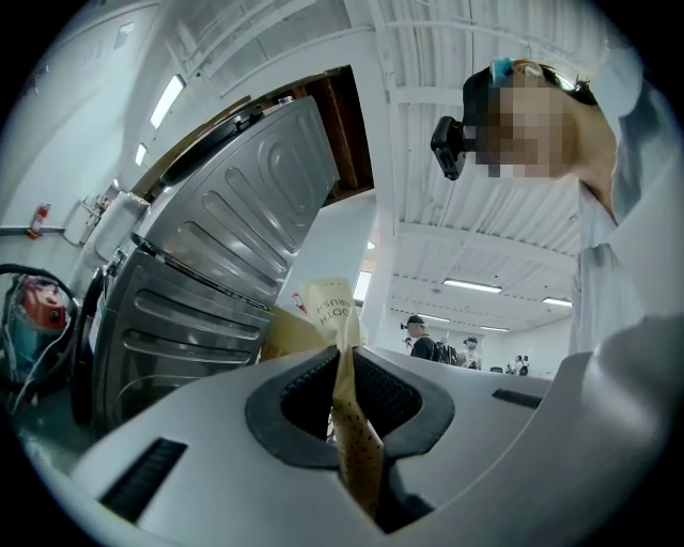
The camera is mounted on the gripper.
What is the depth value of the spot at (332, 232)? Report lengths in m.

It's 1.78 m away.

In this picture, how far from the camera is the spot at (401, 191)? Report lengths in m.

1.85 m or so.

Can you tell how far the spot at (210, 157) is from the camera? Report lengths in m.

It's about 0.28 m away.

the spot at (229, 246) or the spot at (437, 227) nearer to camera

The spot at (229, 246), it seems.

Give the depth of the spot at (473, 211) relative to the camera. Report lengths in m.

1.67 m from the camera.

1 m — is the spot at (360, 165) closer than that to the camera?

No.

